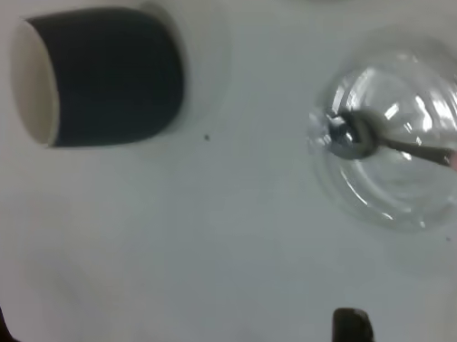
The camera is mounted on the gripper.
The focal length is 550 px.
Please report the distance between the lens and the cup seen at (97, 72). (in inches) Estimated at 13.0 inches.
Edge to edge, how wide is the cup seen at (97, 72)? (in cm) Roughly 11.2 centimetres.
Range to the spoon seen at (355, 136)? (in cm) Its depth is about 28.2 centimetres.
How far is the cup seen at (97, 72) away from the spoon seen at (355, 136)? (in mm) Roughly 161 millimetres in a straight line.
